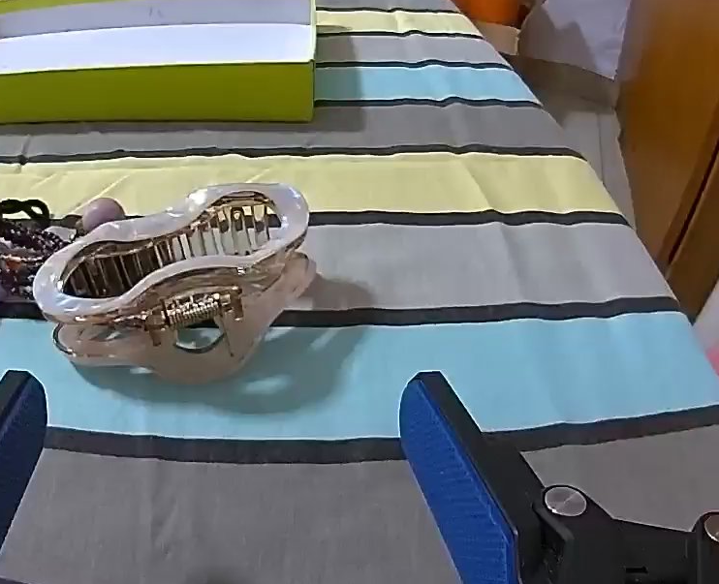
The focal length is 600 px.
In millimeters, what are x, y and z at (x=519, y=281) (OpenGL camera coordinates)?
(61, 3, -220)

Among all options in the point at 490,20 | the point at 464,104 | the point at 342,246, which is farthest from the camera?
the point at 490,20

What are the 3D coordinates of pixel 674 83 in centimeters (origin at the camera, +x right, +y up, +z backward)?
(53.3, 31.1, -83.5)

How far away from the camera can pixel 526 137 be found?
29.5cm

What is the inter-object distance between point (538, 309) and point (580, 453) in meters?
0.059

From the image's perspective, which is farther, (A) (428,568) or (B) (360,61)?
(B) (360,61)

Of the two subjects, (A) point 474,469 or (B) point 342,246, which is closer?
(A) point 474,469

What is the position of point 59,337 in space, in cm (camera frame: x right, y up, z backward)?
(-9.1, -1.6, -16.6)

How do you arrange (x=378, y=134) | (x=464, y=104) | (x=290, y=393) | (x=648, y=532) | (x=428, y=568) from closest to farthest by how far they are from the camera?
(x=648, y=532)
(x=428, y=568)
(x=290, y=393)
(x=378, y=134)
(x=464, y=104)

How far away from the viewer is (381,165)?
269mm

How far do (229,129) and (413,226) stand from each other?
0.110 m

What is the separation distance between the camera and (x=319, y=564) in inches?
5.57

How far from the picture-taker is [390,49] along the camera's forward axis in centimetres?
36.6

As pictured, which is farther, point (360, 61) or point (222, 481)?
point (360, 61)

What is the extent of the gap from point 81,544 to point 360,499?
2.96 inches

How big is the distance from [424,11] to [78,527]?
0.422m

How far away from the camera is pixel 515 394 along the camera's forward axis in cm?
18.4

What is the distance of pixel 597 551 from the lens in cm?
7.2

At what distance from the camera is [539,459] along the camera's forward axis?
0.550 feet

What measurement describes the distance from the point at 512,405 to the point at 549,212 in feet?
0.340

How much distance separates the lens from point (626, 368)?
0.635ft

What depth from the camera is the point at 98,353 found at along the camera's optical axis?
0.165 metres

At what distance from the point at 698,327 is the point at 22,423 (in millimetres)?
871
